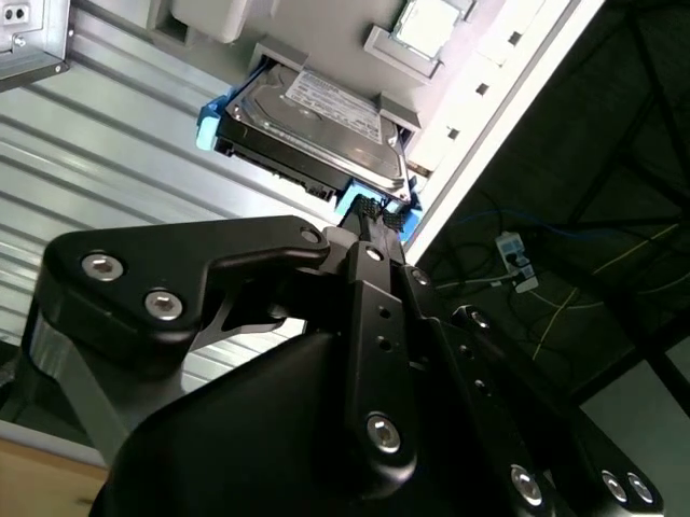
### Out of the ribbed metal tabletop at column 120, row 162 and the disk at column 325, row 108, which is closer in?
the disk

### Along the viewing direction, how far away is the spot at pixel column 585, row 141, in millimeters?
1138 millimeters

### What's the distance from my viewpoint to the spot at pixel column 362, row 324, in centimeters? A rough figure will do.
9 centimeters

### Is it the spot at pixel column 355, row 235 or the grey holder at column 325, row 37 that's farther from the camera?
the grey holder at column 325, row 37

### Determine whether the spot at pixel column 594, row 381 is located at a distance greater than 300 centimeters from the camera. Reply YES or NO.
NO

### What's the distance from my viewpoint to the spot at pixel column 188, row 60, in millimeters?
322 millimeters

